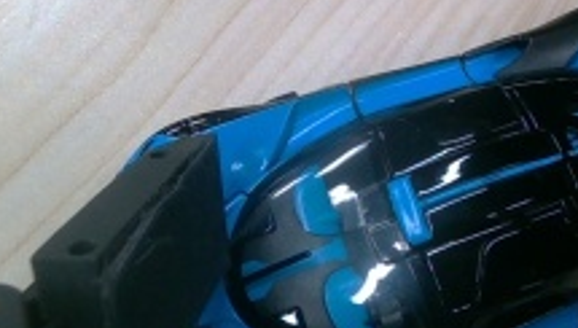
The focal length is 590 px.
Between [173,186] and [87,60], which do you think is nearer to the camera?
[173,186]

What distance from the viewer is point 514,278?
92mm

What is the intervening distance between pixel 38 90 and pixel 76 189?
2.8 cm

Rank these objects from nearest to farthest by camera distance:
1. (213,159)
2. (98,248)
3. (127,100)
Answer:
(98,248)
(213,159)
(127,100)

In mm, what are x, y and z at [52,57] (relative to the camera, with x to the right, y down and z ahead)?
(-56, -26, 151)

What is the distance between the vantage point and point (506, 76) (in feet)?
0.36

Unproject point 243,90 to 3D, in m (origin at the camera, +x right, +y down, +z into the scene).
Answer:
(-0.010, -0.018, 0.144)

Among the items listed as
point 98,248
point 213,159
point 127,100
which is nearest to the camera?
point 98,248

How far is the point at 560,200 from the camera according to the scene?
9.3 centimetres

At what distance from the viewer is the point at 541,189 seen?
9.3 centimetres

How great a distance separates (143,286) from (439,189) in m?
0.05

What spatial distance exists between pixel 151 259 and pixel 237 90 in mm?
77

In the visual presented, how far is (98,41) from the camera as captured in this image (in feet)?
0.50

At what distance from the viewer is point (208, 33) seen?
0.494 feet

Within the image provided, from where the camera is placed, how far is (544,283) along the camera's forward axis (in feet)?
0.30

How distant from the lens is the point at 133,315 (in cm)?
6.9

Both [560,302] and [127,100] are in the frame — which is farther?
[127,100]

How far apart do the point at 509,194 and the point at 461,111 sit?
0.059ft

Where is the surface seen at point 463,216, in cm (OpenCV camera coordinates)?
(2.9, 0.9, 9.3)

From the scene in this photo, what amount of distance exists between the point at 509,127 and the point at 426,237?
25 millimetres

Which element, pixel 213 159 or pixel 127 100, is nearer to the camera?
pixel 213 159

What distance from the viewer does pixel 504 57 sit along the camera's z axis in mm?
114
